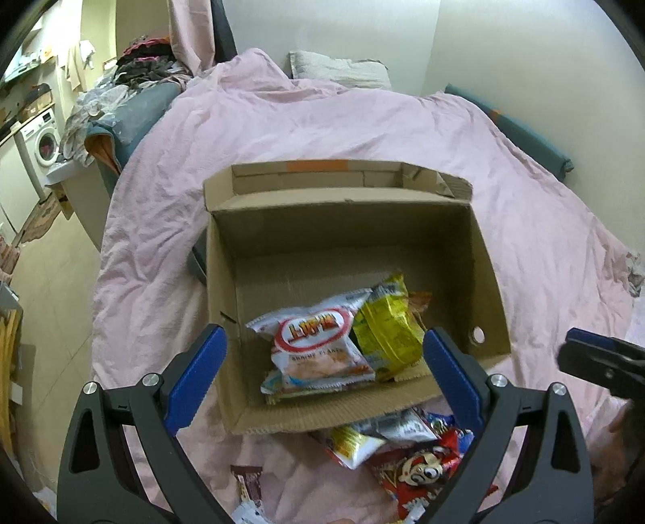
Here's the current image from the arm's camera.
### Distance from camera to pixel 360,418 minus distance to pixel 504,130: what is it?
-0.675 meters

